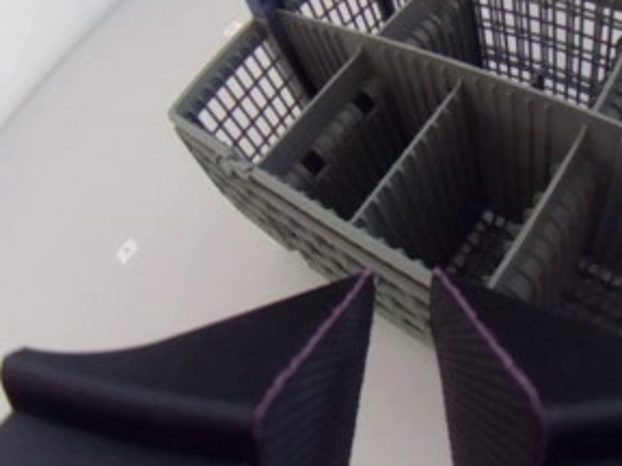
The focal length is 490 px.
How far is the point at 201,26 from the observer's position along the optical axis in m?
0.47

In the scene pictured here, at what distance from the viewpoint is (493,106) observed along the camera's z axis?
0.580 ft

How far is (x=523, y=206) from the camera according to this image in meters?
0.21

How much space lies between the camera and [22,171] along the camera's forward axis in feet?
1.58

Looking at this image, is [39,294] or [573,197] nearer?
[573,197]

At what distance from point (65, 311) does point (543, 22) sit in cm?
38.4

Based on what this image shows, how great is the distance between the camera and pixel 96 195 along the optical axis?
0.40 meters

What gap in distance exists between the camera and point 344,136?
0.714 ft

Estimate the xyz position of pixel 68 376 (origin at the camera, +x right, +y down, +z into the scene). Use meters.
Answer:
(-0.026, 0.015, 0.045)

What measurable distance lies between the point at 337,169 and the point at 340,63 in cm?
5.3

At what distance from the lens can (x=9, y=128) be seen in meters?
0.55

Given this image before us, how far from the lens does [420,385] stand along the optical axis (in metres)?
0.23

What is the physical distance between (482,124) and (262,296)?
16.6cm

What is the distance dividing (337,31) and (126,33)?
1.407ft

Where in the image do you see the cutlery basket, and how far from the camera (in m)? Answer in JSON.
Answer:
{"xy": [379, 143], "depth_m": 0.234}

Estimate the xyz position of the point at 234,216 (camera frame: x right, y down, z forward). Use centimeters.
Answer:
(-5.2, -1.0, 33.0)

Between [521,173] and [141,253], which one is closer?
[521,173]

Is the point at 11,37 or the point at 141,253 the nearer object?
the point at 141,253
